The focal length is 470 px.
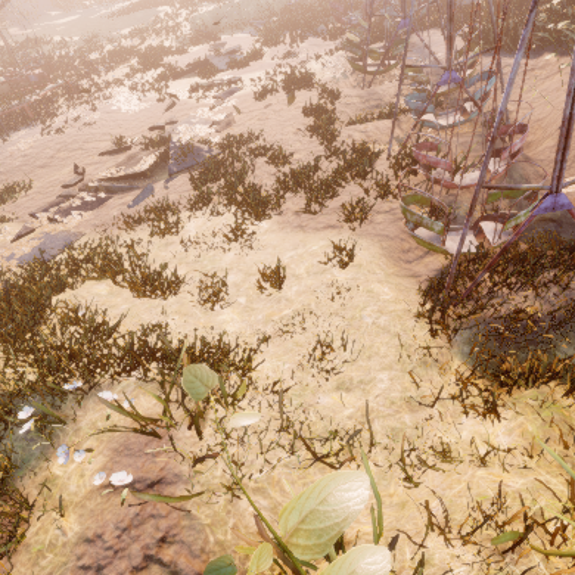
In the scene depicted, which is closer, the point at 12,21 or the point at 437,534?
the point at 437,534

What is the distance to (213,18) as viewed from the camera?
104 feet

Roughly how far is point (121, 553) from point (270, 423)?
2287 millimetres

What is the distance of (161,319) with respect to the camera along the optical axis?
362 inches

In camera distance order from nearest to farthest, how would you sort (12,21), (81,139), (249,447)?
1. (249,447)
2. (81,139)
3. (12,21)

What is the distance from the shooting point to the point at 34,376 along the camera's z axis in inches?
301

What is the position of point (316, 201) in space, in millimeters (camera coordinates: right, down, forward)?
(714, -1950, 11437)

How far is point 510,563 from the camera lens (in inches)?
144

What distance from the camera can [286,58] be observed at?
23.1 m

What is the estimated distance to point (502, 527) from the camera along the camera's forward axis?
12.5 ft

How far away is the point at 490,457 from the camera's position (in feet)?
16.4

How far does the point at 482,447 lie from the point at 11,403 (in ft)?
22.2

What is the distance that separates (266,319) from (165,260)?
11.6 ft

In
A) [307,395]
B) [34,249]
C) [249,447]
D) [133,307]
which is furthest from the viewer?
[34,249]

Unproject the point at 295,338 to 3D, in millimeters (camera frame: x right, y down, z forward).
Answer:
(151, 880, 7758)

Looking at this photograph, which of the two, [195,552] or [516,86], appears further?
[516,86]

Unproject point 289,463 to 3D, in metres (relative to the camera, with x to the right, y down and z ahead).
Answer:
(0.04, 2.25, 5.75)

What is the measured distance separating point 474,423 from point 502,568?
7.48ft

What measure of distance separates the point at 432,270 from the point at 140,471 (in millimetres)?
6213

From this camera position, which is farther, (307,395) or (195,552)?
(307,395)

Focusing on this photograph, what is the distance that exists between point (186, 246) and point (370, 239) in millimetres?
4239

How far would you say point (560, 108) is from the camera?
504 inches

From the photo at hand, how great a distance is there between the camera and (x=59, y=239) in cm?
1283
